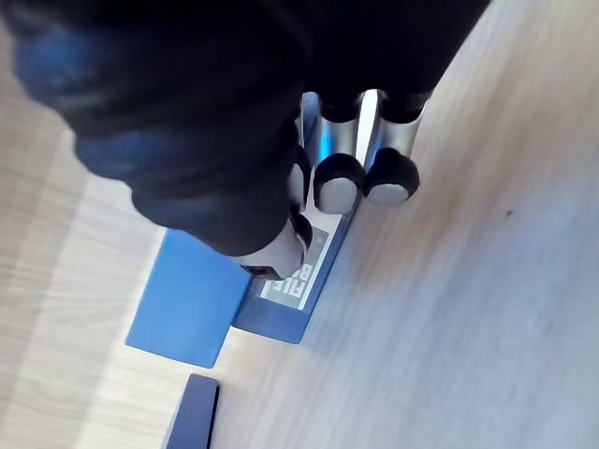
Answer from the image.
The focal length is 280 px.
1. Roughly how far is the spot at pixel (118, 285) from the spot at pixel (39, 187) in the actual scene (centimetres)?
12.4 cm.
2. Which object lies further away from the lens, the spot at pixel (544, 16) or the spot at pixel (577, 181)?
The spot at pixel (544, 16).
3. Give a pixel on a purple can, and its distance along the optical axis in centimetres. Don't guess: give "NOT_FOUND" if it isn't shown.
NOT_FOUND
